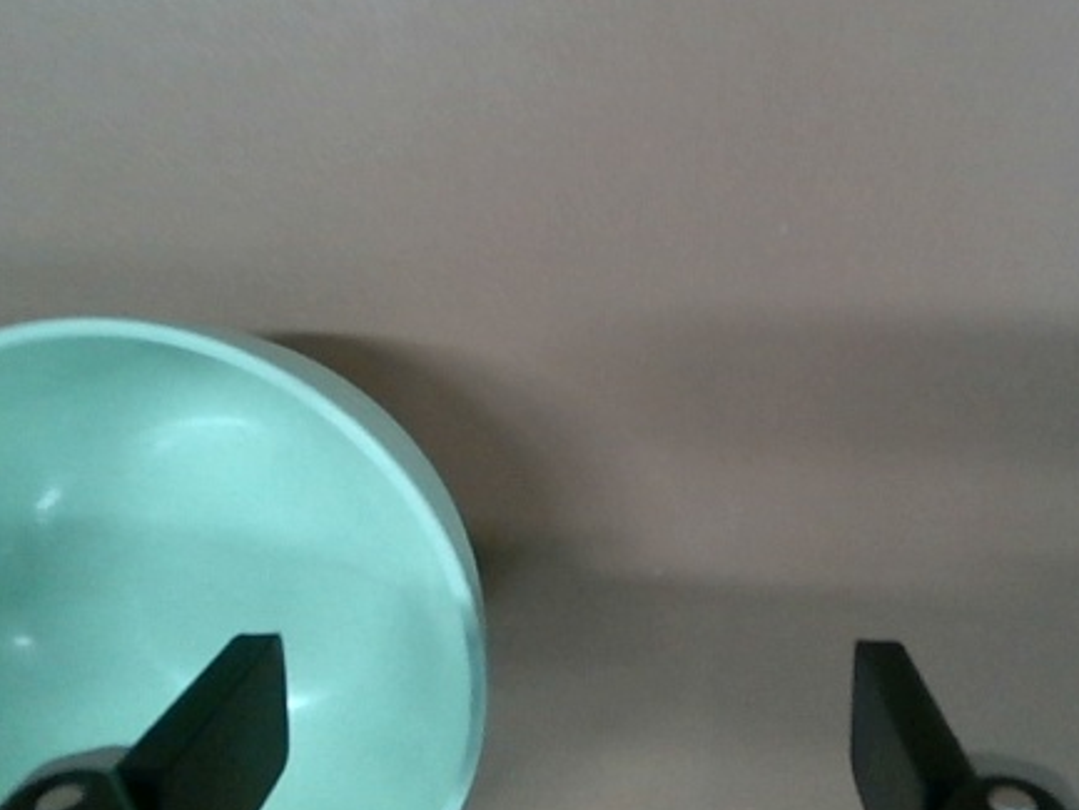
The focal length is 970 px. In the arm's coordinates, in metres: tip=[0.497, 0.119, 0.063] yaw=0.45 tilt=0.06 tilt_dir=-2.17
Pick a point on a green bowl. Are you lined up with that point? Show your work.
Green bowl: pixel (83, 499)
Going straight down, the gripper lands at: (607, 522)
Gap right in the picture: about -0.124 m
Gap up in the picture: about 0.006 m
Picture right, in the arm's axes = (cos(yaw), sin(yaw)) = (cos(0.45), sin(0.45)) = (0.900, 0.435)
Picture up, in the arm's axes = (-sin(yaw), cos(yaw)) = (-0.435, 0.900)
Move = gap right * picture right + gap up * picture up = -0.124 * (0.900, 0.435) + 0.006 * (-0.435, 0.900) = (-0.114, -0.049) m
New position = tip + move = (0.497, 0.119) + (-0.114, -0.049) = (0.383, 0.070) m
Length of the move = sqrt((-0.114)^2 + (-0.049)^2) = 0.124 m
Lined up (within 0.02 m)? 0.124 >= 0.02, so no
